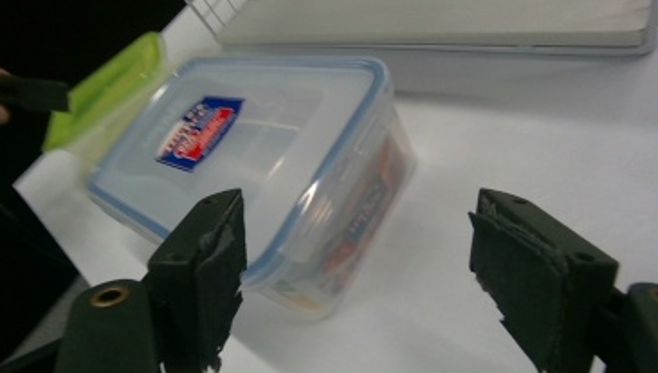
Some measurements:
Operator: Measured from the camera, is pixel (13, 334) farther than the box seen at (242, 150)?
Robot: Yes.
Operator: distance from camera to pixel (630, 17)? Give it in mm. No need to be exact.
Robot: Depth: 200 mm.
Operator: In this photo, does pixel (438, 24) lie less than 350 mm from the point the shot was taken from?
Robot: Yes.
Operator: What's the straight distance from pixel (630, 17) over to the box seen at (242, 150)? Give it in mm. No need to be exact.
Robot: Best guess: 206 mm.
Operator: Camera-to-pixel (489, 143) range? Give it in mm. No need to be exact.
Robot: Roughly 214 mm from the viewpoint.
Operator: Which one is closer up, pixel (516, 190) or pixel (437, 355)?
Robot: Pixel (437, 355), I think.
Operator: Is the camera more than 80 mm away from pixel (476, 179)?
Robot: Yes.
